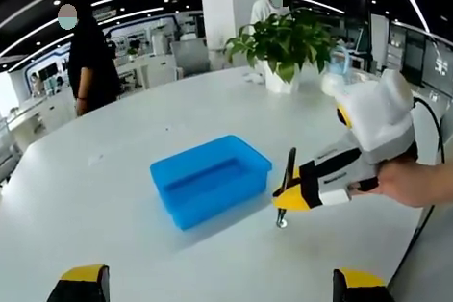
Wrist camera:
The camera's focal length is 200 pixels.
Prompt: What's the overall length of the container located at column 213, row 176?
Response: 183 millimeters end to end.

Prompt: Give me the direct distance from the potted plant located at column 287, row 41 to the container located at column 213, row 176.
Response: The distance is about 466 millimeters.

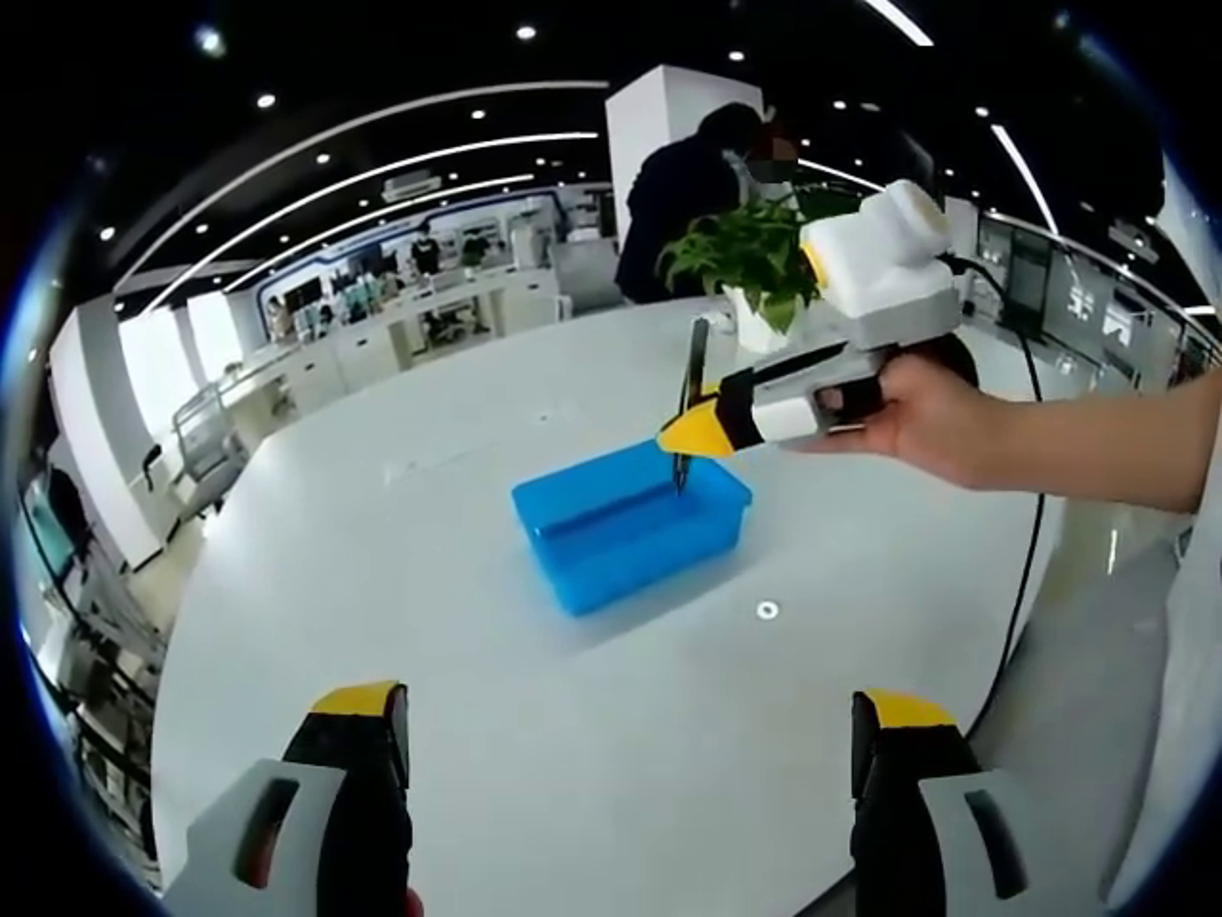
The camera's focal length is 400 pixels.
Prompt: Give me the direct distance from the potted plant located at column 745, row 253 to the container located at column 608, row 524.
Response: The distance is about 521 millimeters.

